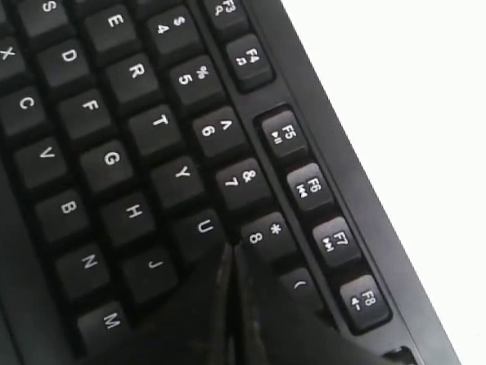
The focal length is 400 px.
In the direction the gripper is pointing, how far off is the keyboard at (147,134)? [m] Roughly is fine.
0.03 meters
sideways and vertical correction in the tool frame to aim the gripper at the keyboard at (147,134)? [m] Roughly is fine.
left 0.03 meters, then up 0.04 meters
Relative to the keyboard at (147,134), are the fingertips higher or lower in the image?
lower
